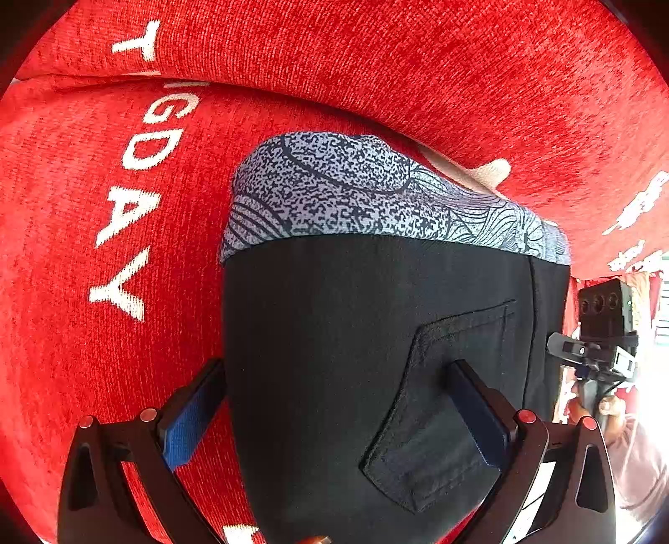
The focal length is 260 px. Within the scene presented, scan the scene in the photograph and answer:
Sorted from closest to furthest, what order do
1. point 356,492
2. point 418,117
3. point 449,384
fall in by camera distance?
point 356,492
point 449,384
point 418,117

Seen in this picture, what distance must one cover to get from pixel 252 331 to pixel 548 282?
22.4 centimetres

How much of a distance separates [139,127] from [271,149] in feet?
0.357

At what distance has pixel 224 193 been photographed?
121mm

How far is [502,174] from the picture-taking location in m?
0.178

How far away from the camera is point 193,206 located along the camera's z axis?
0.370 feet

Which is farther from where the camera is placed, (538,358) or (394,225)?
(538,358)

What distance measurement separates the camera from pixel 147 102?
0.332 ft

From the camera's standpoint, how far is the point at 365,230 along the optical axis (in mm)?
81

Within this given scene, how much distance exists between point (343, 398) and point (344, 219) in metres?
0.056

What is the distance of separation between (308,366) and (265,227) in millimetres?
43

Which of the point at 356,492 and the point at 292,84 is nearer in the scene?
the point at 356,492

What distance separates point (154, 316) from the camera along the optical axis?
9.9 centimetres

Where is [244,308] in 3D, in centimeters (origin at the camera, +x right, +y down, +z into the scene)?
(-2.8, 0.8, 7.6)

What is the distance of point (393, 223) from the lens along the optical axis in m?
0.086

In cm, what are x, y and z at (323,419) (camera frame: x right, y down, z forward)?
(-0.3, 4.2, 7.3)

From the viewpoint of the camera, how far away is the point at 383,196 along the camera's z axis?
3.35 inches

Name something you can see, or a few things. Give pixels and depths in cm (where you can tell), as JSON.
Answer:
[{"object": "red blanket", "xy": [104, 251]}, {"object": "pants", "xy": [359, 334], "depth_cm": 8.1}]
